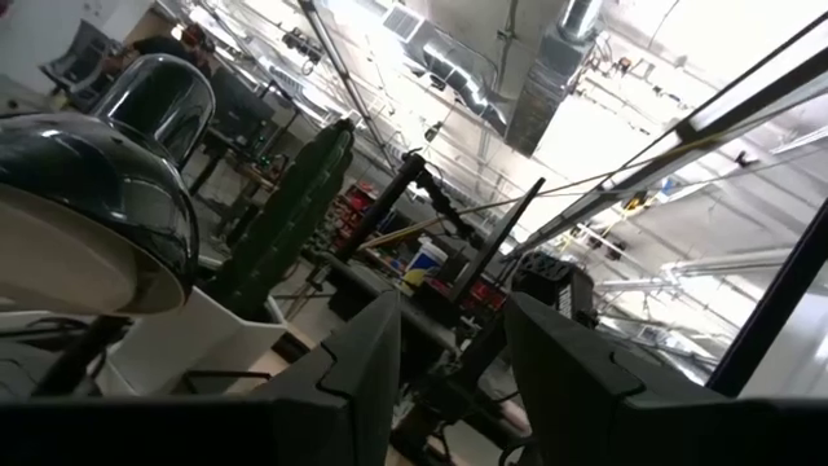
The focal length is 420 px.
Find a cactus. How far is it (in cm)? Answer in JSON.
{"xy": [265, 253], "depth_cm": 43.8}
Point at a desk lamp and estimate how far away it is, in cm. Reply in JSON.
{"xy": [98, 232], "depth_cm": 17.9}
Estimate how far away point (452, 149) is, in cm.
518.0
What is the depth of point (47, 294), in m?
0.201
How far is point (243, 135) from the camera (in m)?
3.862
